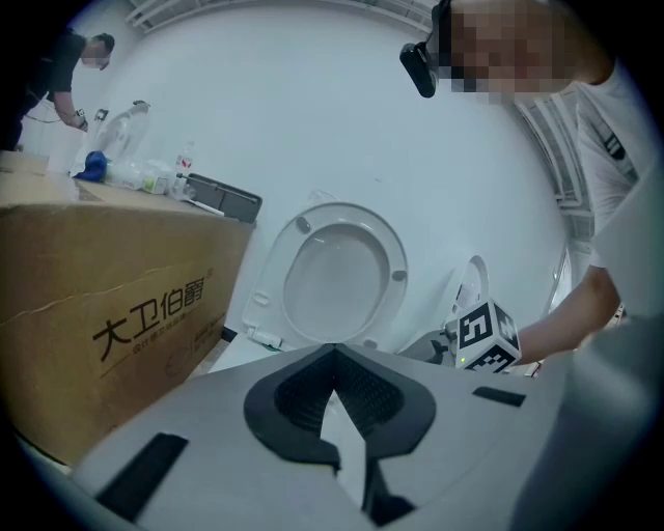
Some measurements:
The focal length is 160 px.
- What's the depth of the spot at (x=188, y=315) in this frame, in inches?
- 14.3 in.
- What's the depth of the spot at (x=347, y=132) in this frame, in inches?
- 22.7 in.
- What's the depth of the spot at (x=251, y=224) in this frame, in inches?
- 19.1 in.
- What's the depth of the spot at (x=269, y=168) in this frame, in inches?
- 22.8 in.
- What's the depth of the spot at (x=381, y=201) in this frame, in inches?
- 25.4 in.
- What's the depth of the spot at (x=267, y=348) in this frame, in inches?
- 14.5 in.
